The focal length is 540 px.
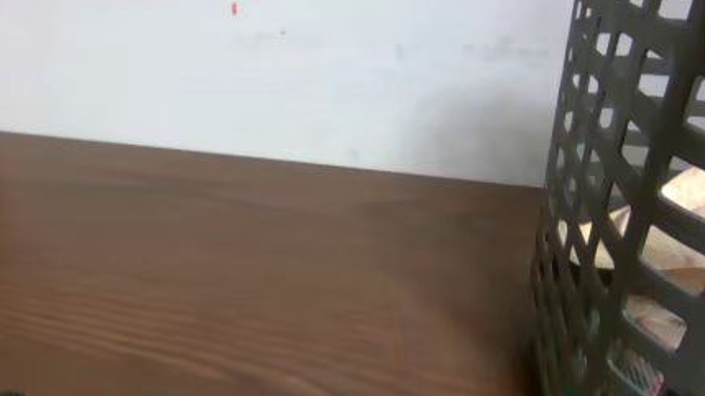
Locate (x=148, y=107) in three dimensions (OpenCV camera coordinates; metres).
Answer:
(-0.247, -0.109, 0.628)

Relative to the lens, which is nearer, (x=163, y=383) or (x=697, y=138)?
(x=697, y=138)

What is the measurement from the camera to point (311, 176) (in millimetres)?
606

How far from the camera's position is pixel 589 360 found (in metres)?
0.219

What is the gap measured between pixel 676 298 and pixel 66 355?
329 mm

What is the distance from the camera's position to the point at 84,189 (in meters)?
0.533

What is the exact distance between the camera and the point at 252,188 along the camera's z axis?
567 mm

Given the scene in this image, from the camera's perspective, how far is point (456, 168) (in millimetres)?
630

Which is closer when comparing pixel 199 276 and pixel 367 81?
pixel 199 276

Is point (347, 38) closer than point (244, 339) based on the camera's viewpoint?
No

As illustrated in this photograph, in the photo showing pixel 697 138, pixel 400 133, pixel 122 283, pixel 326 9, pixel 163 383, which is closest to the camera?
pixel 697 138

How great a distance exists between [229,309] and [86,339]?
0.101 meters

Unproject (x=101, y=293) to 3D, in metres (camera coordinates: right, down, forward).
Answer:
(-0.192, 0.072, 0.383)

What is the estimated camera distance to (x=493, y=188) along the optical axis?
618 mm

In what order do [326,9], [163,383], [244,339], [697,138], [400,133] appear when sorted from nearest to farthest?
[697,138] → [163,383] → [244,339] → [326,9] → [400,133]

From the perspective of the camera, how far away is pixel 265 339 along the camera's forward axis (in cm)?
35.9

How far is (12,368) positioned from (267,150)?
388 millimetres

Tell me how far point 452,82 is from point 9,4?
510 millimetres

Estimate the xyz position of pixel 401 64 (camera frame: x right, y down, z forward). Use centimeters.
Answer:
(4.9, -14.0, 58.4)

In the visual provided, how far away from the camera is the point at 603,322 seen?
0.207 m

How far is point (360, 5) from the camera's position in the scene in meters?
0.561

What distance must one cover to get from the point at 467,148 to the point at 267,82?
236mm

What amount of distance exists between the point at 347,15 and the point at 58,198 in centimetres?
35.0
